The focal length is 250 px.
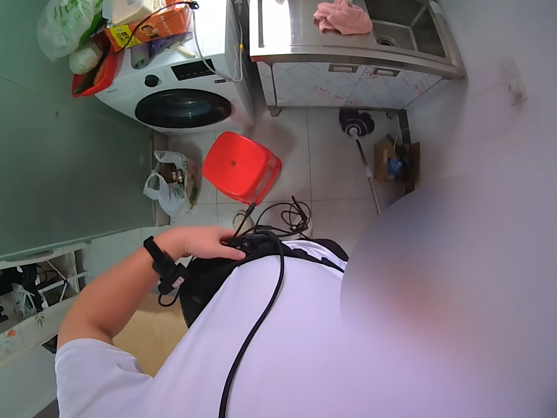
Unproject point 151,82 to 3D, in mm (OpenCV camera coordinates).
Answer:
(-441, -447, 707)

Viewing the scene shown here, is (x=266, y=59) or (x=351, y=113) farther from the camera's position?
(x=351, y=113)

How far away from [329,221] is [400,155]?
1.842ft

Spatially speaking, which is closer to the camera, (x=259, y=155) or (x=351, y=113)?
(x=259, y=155)

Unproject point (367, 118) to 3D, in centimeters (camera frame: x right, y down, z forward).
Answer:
(54.0, -53.5, 135.5)

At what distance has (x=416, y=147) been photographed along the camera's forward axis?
3.885 feet

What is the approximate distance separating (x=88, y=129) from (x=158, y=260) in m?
0.833

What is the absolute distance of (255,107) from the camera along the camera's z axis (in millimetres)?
1368

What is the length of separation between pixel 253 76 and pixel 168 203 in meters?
0.842

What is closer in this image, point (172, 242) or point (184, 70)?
point (172, 242)

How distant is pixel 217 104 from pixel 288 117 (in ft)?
1.695

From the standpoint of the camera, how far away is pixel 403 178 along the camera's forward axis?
1.284m

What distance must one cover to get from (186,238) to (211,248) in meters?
0.048

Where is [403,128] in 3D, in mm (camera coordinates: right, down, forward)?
(763, -479, 1307)

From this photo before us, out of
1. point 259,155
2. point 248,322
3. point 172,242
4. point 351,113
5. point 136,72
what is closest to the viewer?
point 248,322

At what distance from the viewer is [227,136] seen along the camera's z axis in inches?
41.97

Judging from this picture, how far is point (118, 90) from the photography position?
2.353 feet

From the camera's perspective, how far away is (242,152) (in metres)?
1.066

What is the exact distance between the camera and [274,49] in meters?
1.115

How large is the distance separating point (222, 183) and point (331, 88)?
2.148 feet

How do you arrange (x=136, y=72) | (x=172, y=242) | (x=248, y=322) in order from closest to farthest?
(x=248, y=322) < (x=172, y=242) < (x=136, y=72)

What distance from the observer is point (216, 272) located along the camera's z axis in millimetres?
441

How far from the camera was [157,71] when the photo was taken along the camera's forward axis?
2.206ft
